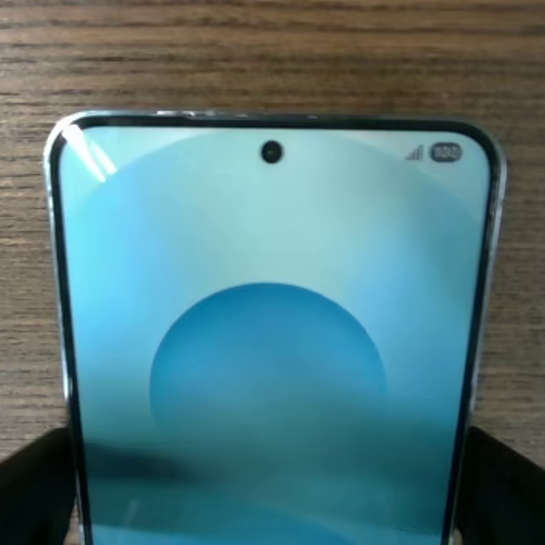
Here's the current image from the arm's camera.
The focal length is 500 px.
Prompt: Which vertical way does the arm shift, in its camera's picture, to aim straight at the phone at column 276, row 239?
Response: up

